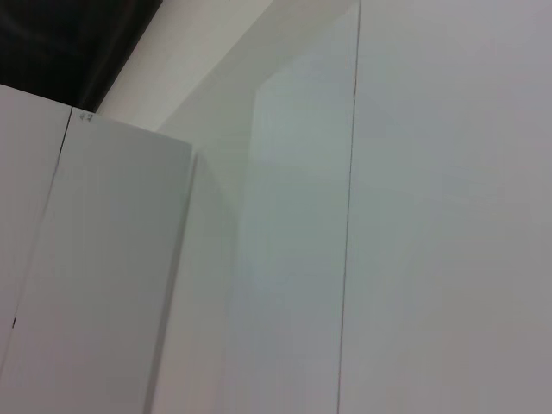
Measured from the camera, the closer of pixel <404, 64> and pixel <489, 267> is pixel <489, 267>.
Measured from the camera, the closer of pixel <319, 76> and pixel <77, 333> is pixel <319, 76>.
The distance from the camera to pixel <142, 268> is 1.43 m.
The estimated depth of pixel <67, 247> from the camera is 1.37 m.
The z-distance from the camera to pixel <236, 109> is 1.36 m.
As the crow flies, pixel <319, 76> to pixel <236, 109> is 0.39 m.
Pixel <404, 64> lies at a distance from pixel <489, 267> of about 0.37 m.
